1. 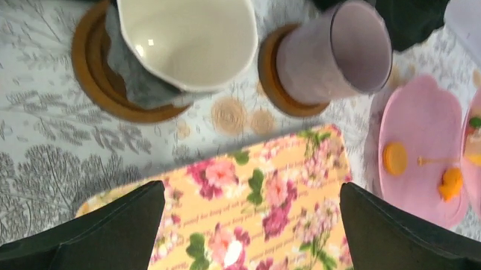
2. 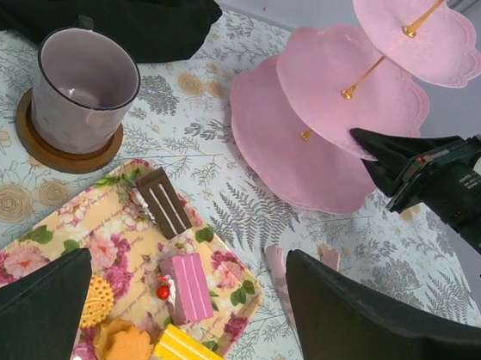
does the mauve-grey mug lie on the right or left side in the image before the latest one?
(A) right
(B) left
(A) right
